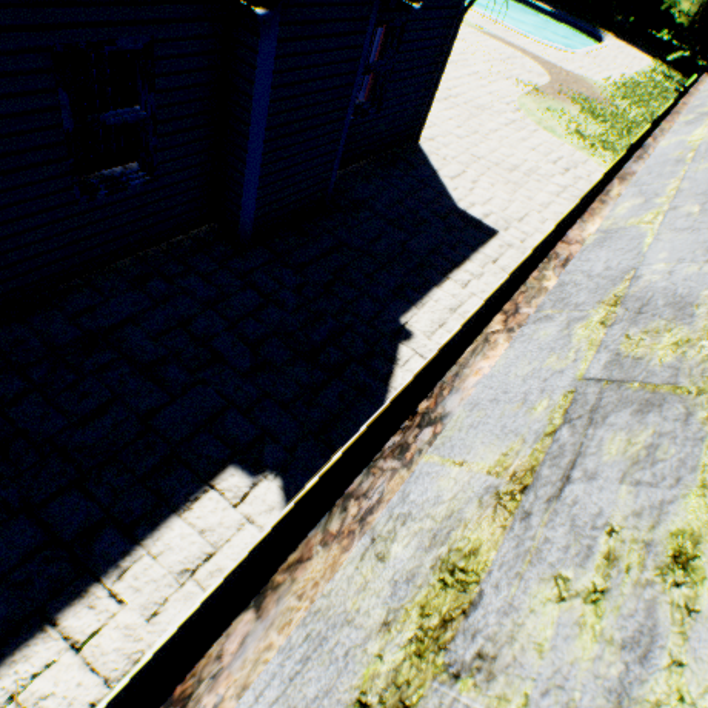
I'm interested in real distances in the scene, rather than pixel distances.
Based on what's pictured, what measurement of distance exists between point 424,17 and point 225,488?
8.50 meters

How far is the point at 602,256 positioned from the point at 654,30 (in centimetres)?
4530

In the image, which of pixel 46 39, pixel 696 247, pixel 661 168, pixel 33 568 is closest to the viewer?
pixel 696 247

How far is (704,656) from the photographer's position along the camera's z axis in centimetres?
71

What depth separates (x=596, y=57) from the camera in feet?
77.8

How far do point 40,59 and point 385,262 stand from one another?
16.0 feet

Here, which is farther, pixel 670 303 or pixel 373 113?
pixel 373 113

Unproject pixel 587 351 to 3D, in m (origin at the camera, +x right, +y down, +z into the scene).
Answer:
(0.73, -0.01, 1.52)

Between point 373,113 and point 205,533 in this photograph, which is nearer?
point 205,533

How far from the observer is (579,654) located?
0.76 metres

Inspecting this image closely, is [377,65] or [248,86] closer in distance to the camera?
[248,86]

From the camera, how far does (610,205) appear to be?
3.33 meters

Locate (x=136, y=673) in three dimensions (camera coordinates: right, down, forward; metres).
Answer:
(-0.41, 0.60, 0.96)

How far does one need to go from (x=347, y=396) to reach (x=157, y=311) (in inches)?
97.6

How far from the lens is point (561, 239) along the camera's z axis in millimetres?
2795

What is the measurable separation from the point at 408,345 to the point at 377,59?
18.6 ft

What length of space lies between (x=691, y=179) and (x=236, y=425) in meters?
4.38

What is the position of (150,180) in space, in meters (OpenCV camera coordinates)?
(-2.43, -2.07, 5.94)

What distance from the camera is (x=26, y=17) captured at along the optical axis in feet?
13.1

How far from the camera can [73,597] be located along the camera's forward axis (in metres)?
3.88

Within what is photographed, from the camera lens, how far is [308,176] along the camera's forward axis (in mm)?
7517

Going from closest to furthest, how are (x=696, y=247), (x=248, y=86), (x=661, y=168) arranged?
(x=696, y=247)
(x=661, y=168)
(x=248, y=86)

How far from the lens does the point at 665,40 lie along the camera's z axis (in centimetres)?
3512
